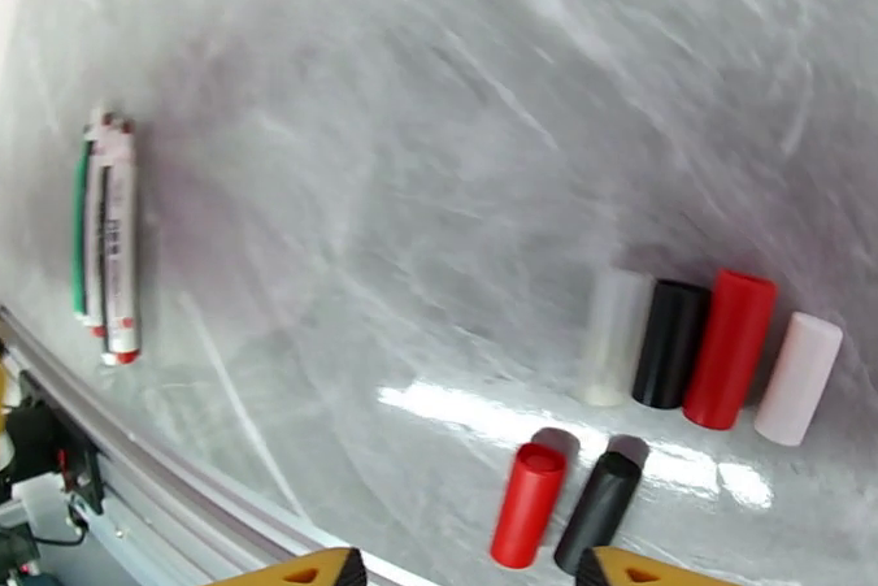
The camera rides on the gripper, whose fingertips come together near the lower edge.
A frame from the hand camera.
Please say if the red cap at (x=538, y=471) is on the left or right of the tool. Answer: Right
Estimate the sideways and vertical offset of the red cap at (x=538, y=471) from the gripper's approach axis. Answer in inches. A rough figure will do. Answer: Right 1 in, down 1 in
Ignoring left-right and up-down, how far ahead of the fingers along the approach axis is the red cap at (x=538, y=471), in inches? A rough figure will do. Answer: 2 in
